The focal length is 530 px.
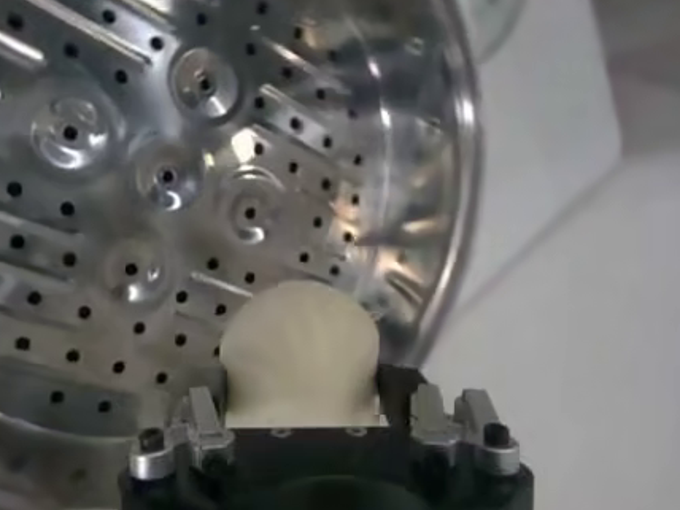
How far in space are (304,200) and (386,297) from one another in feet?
0.250

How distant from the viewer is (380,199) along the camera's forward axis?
0.335 m

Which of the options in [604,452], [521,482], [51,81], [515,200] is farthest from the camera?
[515,200]

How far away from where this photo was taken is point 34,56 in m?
0.220

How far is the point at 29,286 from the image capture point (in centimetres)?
23.6

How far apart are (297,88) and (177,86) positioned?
72mm

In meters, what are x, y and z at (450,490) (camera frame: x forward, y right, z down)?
(0.147, 0.030, 0.065)

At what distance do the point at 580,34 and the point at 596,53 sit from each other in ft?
0.134

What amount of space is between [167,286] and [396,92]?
0.570ft

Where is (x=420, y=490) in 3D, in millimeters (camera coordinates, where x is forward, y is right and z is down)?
(145, 21, 64)

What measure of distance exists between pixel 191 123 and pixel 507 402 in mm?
378

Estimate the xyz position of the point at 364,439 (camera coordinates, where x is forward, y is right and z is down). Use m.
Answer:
(0.158, 0.007, 0.055)

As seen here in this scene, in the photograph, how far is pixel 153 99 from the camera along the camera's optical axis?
254 millimetres

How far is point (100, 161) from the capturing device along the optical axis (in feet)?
0.801

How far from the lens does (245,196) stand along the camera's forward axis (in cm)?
29.2

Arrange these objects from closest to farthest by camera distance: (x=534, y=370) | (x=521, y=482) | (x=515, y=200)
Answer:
(x=521, y=482), (x=534, y=370), (x=515, y=200)

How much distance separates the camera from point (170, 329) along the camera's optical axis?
28.0cm

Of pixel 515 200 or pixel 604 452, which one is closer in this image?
pixel 604 452

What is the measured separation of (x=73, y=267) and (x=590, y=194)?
64.9 cm

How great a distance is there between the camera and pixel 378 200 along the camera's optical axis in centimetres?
33.5

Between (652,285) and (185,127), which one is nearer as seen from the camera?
(185,127)

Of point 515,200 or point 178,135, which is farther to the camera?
point 515,200

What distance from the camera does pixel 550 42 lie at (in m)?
0.624
